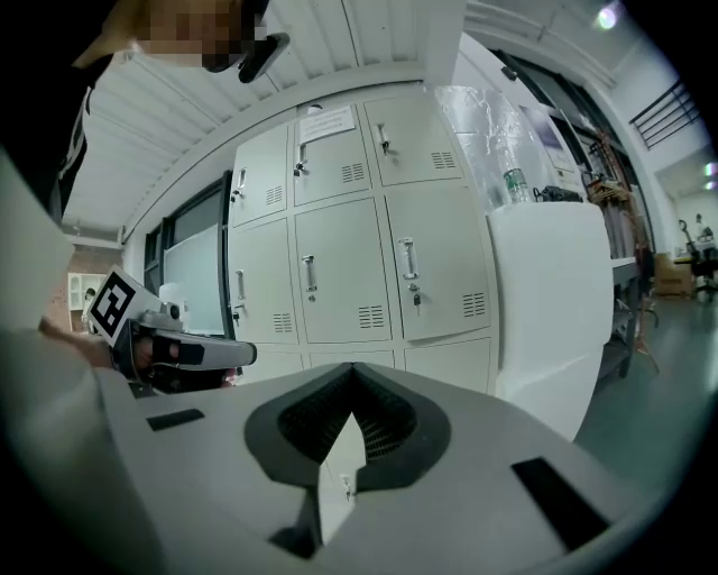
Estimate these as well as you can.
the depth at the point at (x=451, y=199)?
424 mm
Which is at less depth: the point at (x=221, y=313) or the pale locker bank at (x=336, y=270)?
the pale locker bank at (x=336, y=270)
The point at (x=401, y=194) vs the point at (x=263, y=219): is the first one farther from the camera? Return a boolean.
false
